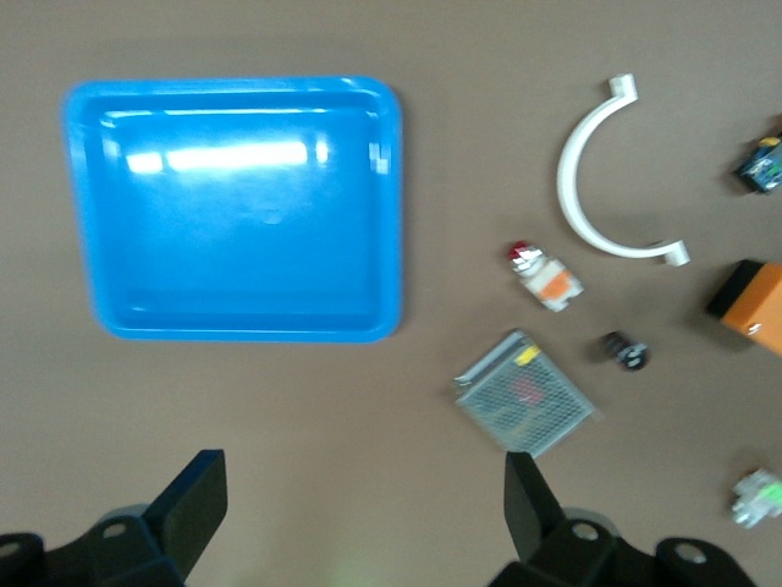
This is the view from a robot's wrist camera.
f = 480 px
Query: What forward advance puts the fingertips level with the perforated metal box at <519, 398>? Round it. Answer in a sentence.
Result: The remaining forward travel before the fingers are even with the perforated metal box at <519, 398> is 34 centimetres.
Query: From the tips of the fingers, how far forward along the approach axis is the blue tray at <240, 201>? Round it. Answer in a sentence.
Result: Counting only the direction the gripper points, the blue tray at <240, 201> is ahead of the jaw tips by 35 centimetres.
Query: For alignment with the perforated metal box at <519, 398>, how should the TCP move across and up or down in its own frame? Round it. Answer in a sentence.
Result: Aligning the claw with the perforated metal box at <519, 398> in the tool frame takes 14 centimetres to the right and 7 centimetres down.
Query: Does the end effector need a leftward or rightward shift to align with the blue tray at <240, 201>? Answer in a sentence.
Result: To grasp the blue tray at <240, 201>, the jaws have to slide left.
